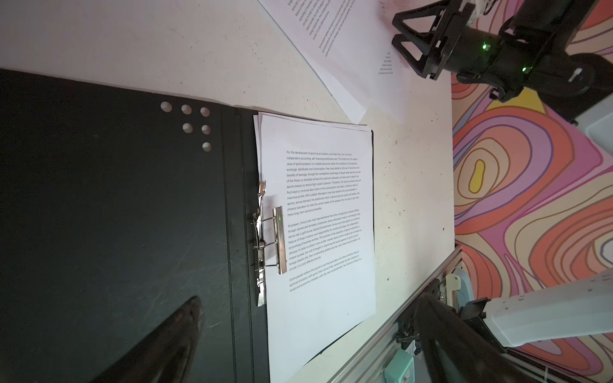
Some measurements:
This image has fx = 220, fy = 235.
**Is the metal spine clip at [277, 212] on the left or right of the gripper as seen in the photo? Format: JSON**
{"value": "left"}

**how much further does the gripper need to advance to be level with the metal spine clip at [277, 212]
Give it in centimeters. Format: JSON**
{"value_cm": 13.5}

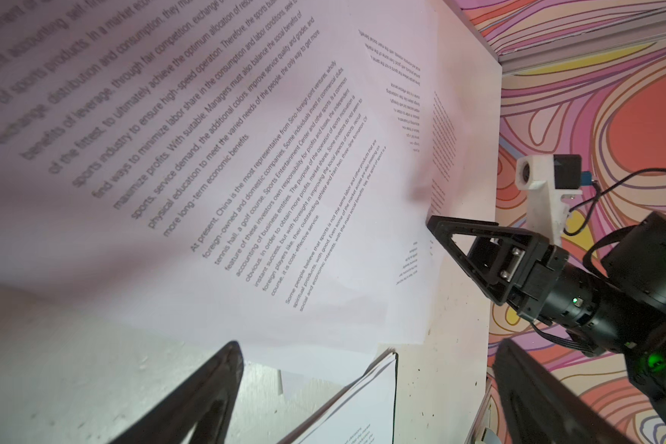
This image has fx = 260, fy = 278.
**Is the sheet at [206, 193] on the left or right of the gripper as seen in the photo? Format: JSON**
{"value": "left"}

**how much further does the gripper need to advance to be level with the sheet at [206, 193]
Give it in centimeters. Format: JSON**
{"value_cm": 5.5}

